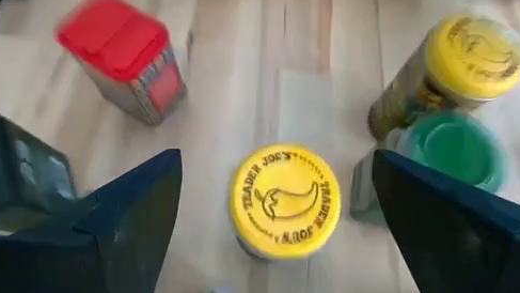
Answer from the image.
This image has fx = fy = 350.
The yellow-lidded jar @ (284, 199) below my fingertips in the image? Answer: Yes.
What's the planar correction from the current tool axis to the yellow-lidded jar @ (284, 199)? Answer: The gripper should go 0.006 meters right and 0.031 meters down.
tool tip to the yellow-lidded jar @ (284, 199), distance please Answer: About 0.039 meters straight-line.
